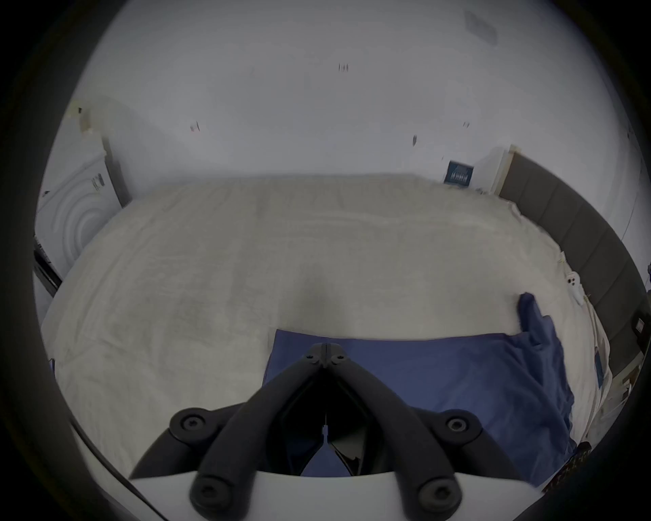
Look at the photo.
Query: What's the z-distance of the spot at (x=440, y=374) from the camera? (in centimetres) A rough figure will do. Number only.
Result: 20
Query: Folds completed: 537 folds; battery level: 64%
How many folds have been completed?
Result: 537 folds
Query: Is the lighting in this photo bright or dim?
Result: Dim
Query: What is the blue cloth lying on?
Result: The bed with a pale sheet
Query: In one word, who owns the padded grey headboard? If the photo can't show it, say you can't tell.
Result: Can't tell
